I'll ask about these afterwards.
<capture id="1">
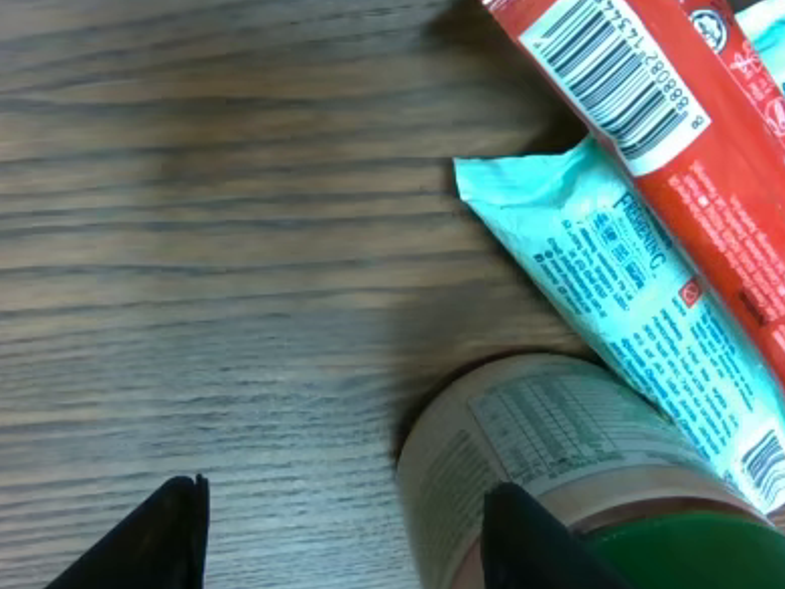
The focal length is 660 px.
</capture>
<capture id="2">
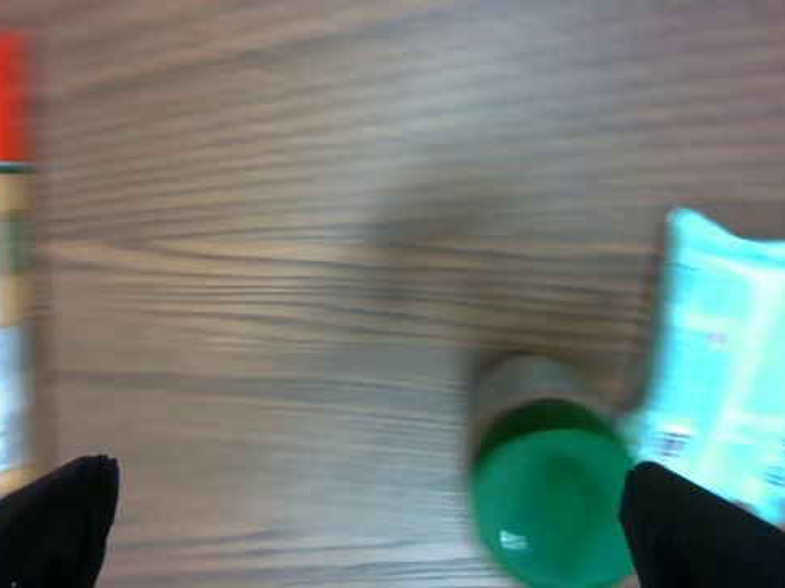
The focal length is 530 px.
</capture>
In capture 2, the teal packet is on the right.
